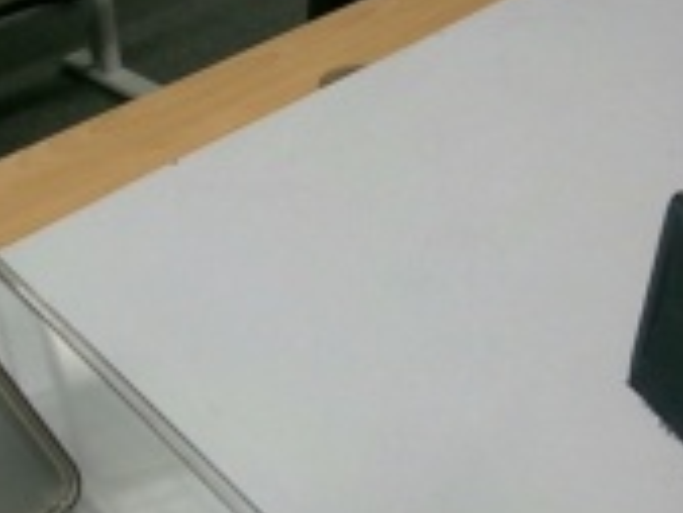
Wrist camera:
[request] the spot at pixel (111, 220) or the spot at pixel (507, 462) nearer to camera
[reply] spot at pixel (507, 462)
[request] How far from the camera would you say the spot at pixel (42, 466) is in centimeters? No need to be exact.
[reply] 24
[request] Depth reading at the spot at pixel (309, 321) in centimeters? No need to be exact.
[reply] 32
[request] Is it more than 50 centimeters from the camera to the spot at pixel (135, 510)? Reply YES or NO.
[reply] NO.
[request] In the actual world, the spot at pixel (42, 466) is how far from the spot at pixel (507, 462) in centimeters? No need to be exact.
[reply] 14
